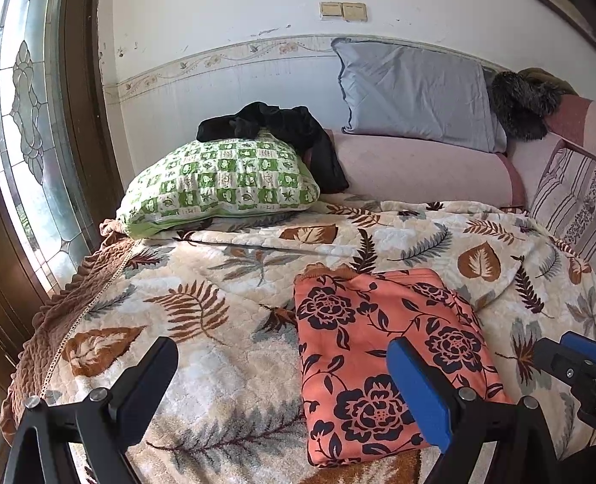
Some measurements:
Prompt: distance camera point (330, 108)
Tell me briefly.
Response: Estimated at 34.8 in.

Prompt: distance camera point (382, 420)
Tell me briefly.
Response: It's roughly 7.3 in from the lens.

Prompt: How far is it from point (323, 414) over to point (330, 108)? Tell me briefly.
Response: Straight line: 37.5 in.

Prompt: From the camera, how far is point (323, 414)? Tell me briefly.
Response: Its depth is about 7.7 in.

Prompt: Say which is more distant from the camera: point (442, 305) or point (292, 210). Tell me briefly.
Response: My answer is point (292, 210).

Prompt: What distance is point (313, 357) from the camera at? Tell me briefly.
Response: Somewhere near 10.1 in.

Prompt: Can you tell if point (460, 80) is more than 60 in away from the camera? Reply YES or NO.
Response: NO

